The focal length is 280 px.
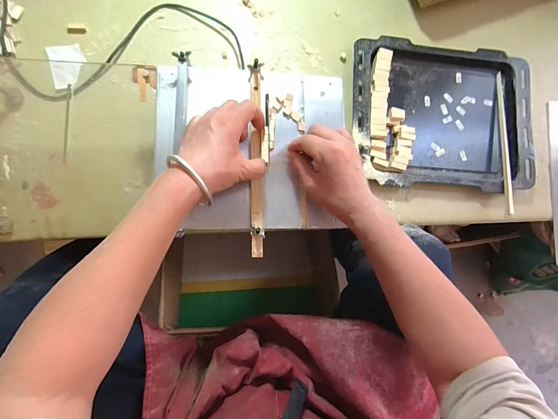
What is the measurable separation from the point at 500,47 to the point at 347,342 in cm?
63.2

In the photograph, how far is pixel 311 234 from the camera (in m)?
0.779

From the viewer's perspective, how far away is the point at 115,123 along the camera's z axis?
431 millimetres

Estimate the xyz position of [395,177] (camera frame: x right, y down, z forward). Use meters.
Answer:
(0.203, -0.055, 0.482)

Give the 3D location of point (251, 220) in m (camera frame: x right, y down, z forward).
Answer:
(-0.037, 0.015, 0.373)

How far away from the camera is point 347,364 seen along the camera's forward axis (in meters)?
0.368

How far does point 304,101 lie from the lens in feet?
1.322

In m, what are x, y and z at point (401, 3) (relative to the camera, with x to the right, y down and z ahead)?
(0.243, -0.409, 0.548)

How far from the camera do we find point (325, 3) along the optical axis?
52.4 cm

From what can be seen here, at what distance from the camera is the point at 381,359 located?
37.5 centimetres

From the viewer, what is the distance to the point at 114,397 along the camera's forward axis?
349 mm

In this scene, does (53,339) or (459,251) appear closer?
(53,339)

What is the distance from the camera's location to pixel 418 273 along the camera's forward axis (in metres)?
0.301

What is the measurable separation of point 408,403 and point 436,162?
1.292 ft

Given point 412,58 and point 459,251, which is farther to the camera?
point 459,251

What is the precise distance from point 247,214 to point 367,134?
0.265m

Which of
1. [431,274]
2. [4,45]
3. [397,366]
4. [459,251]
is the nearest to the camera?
[431,274]

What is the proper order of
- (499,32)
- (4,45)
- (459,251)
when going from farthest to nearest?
(459,251) > (499,32) > (4,45)

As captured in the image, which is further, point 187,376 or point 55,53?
point 55,53

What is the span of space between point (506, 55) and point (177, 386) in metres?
0.816

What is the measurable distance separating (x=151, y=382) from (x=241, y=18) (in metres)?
0.597

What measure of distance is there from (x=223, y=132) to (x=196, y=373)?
1.134 ft

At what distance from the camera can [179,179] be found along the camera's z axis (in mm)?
281
